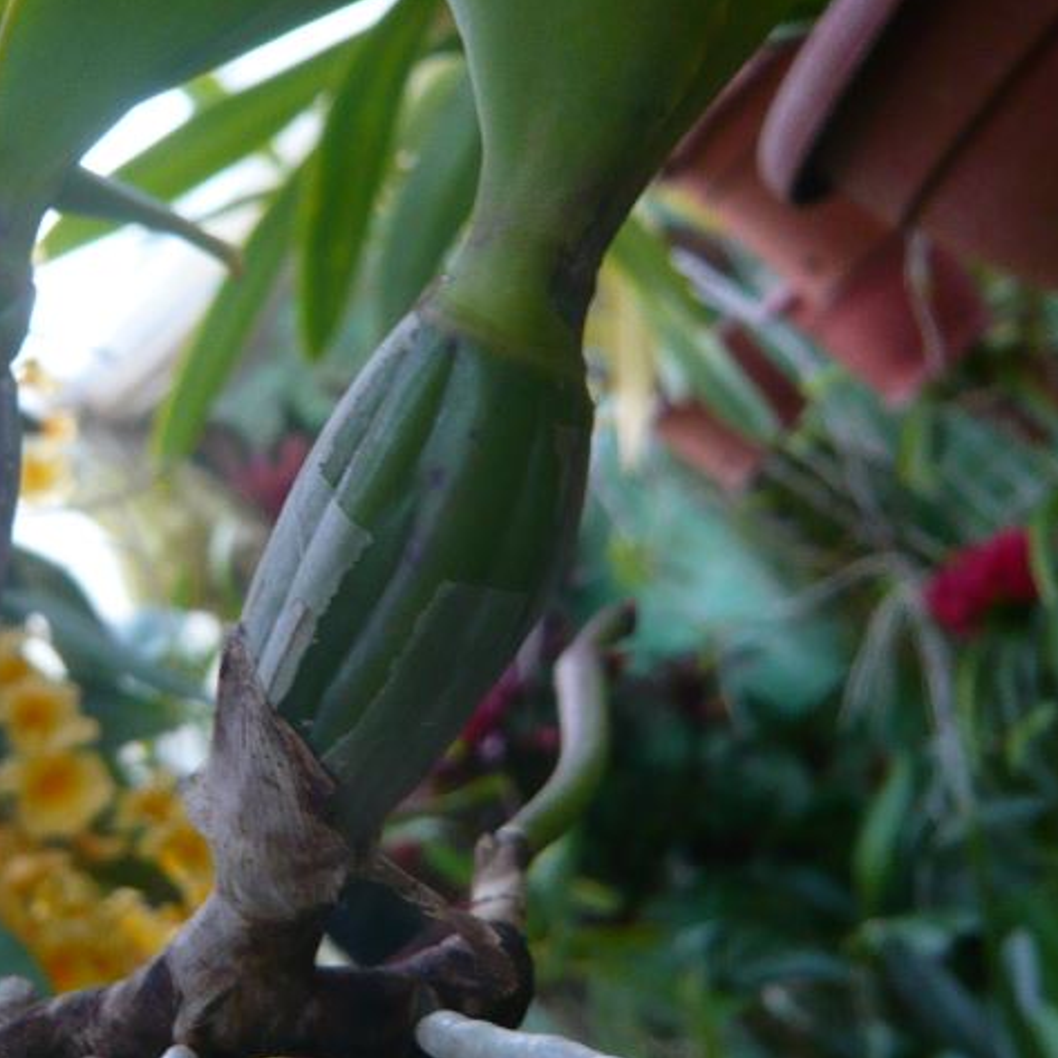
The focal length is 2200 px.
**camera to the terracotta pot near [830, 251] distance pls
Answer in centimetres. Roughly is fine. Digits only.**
70

